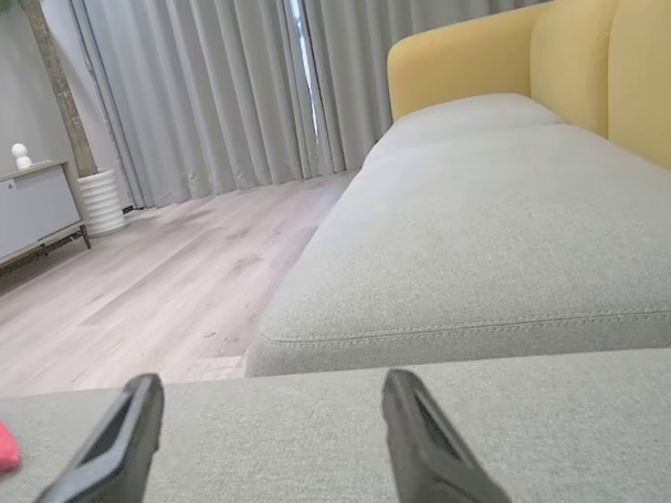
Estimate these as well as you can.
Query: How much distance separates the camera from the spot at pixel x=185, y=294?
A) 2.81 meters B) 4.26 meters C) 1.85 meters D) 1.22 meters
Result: C
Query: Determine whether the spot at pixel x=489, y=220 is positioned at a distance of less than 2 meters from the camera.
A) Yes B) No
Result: A
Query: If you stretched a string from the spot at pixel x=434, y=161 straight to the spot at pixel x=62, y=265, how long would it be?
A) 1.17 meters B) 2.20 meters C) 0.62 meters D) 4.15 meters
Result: B
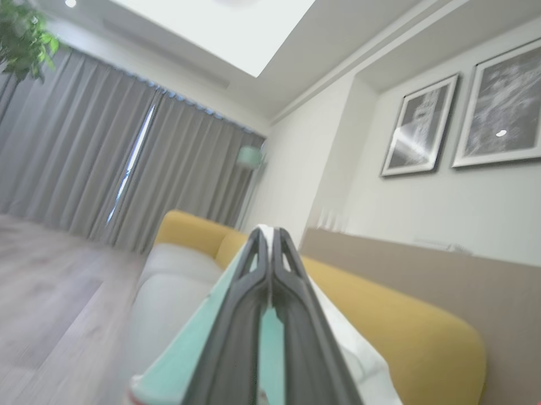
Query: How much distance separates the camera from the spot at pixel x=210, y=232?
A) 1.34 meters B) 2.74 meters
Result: B
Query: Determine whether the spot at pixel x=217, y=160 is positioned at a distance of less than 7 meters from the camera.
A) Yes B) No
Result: A
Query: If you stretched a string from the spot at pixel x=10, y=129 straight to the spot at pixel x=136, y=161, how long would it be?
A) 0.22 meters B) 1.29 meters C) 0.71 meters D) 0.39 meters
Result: B
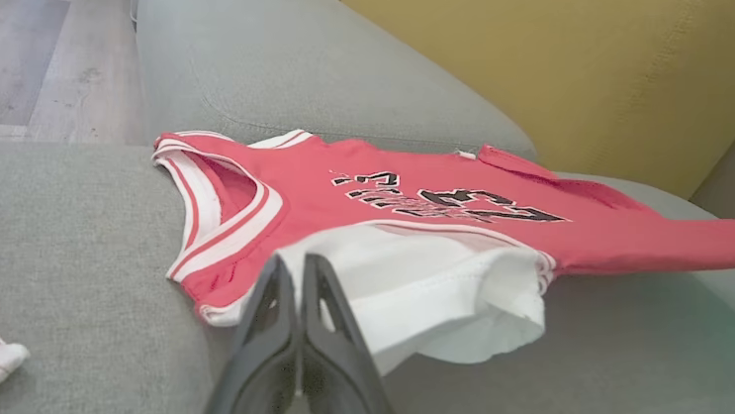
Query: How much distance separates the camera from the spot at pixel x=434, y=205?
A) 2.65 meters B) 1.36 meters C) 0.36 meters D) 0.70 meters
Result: C
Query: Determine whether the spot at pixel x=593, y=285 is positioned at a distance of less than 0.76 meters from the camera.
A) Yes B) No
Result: A
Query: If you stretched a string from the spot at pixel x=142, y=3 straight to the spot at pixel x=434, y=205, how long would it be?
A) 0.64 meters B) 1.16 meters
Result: B
